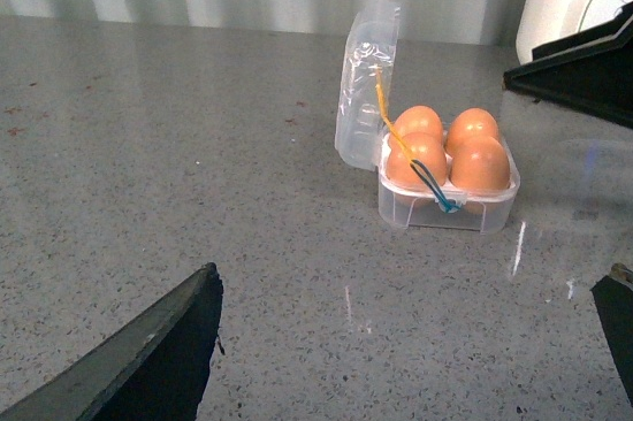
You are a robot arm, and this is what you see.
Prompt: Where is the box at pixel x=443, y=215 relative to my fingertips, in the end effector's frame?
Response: right: 4.4 cm, then down: 11.0 cm, then forward: 18.9 cm

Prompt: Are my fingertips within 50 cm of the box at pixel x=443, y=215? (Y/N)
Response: Y

